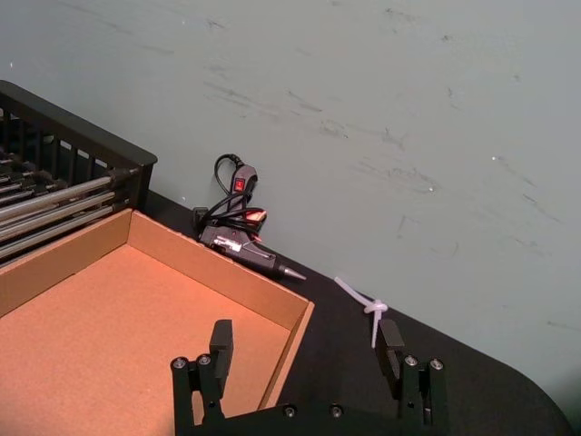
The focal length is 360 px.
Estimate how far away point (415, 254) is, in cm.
39.2
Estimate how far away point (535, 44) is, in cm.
29.7
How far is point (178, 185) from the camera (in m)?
0.456
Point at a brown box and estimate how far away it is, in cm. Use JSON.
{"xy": [123, 297], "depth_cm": 30.0}
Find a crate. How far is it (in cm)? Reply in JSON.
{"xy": [65, 145], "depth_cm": 38.0}
